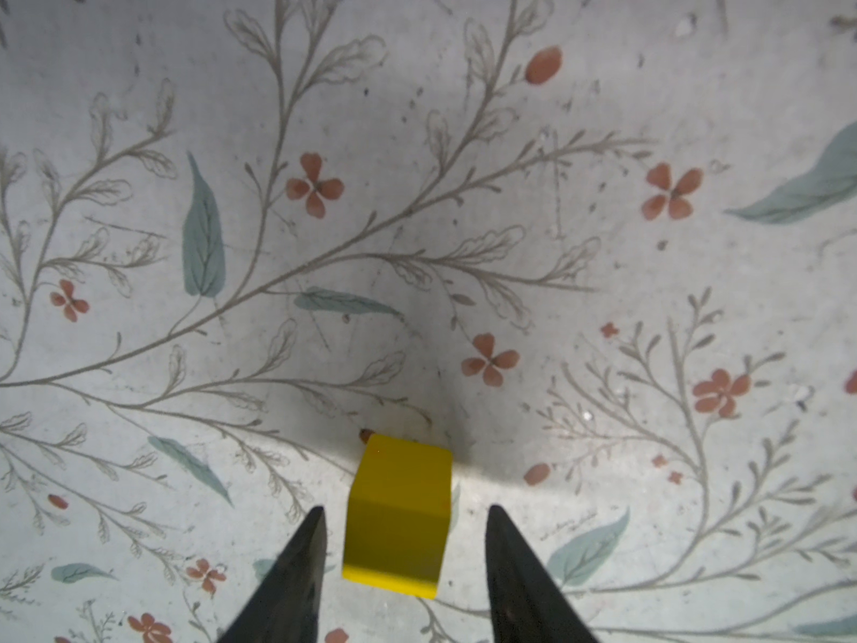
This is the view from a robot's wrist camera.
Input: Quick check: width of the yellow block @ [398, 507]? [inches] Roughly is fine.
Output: It's about 1 inch across.
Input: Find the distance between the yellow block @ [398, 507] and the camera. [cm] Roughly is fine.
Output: Somewhere near 9 centimetres.
